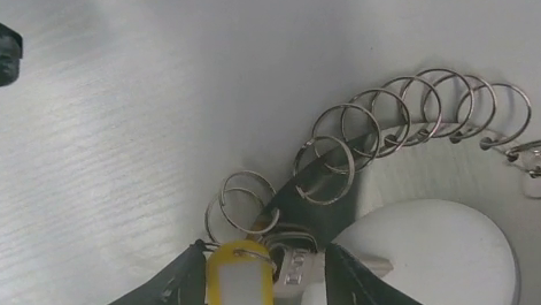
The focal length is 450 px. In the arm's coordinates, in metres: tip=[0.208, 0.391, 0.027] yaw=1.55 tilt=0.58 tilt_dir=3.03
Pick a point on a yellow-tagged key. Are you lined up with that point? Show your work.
Yellow-tagged key: pixel (240, 266)
Going straight down, the gripper lands at: (264, 255)
Gap right in the image ≈ -0.009 m
Gap up in the image ≈ -0.003 m
Image right, in the arm's axes = (cos(yaw), sin(yaw)) = (cos(1.55), sin(1.55)) = (0.021, 1.000)
Image up, in the arm's axes = (-sin(yaw), cos(yaw)) = (-1.000, 0.021)
Move = gap right * image right + gap up * image up = -0.009 * (0.021, 1.000) + (-0.003) * (-1.000, 0.021) = (0.003, -0.009) m
Goal = tip + move = (0.208, 0.391) + (0.003, -0.009) = (0.211, 0.382) m
Length of the move = sqrt(0.003^2 + (-0.009)^2) = 0.009 m
Lined up (within 0.02 m)? 0.009 < 0.02, so yes
